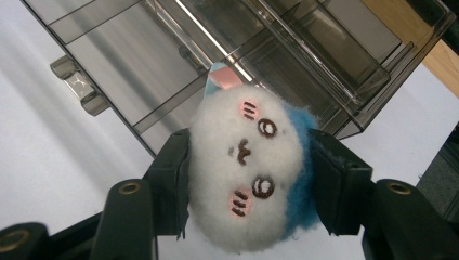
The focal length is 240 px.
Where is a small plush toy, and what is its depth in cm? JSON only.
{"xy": [250, 169], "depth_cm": 6.6}
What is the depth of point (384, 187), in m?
0.062
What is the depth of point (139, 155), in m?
0.193
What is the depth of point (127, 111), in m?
0.201
